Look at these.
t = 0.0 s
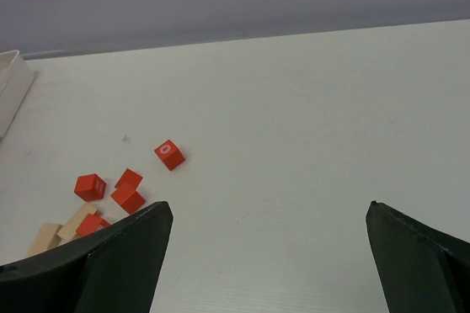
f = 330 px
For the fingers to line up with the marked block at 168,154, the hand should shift 14.6 centimeters left.
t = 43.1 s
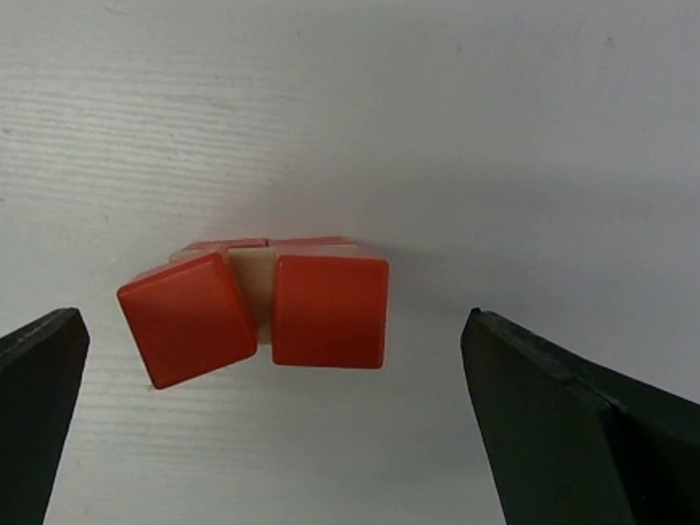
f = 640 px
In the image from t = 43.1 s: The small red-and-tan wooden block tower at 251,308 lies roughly 2.1 centimeters from the fingertips.
